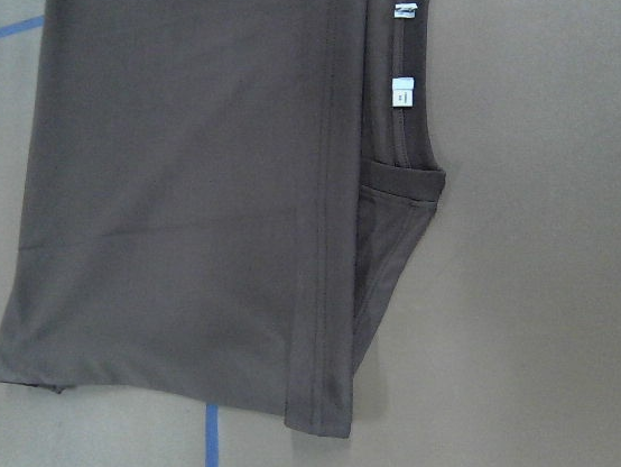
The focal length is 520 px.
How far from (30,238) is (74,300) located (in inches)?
2.87

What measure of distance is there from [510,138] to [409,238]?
81mm

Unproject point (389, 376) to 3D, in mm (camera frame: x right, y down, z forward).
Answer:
(47, 85, 307)

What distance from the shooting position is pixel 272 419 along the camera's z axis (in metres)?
0.335

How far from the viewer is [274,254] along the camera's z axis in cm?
34.1

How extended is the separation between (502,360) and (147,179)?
27.3 centimetres

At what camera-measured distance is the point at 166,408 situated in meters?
0.366

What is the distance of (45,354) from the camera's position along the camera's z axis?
0.412 m

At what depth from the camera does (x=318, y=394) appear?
0.315m

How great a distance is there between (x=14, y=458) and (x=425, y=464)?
12.77 inches

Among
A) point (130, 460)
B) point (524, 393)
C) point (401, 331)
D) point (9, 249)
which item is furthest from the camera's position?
point (9, 249)

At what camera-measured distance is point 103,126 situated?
0.412 meters

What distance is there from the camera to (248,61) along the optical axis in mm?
363

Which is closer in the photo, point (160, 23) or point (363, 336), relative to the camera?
point (363, 336)

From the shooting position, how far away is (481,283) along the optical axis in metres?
0.292

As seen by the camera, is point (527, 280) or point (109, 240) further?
point (109, 240)

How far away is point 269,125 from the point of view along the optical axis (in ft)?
1.151

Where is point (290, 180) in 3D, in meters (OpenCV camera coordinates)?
(-0.013, -0.035, 0.340)

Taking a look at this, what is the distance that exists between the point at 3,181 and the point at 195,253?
212mm

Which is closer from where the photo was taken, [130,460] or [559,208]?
[559,208]

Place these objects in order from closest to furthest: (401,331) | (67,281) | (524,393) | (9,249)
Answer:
(524,393), (401,331), (67,281), (9,249)

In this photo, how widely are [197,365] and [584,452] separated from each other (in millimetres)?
236

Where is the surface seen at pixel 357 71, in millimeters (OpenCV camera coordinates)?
(30, -103, 327)
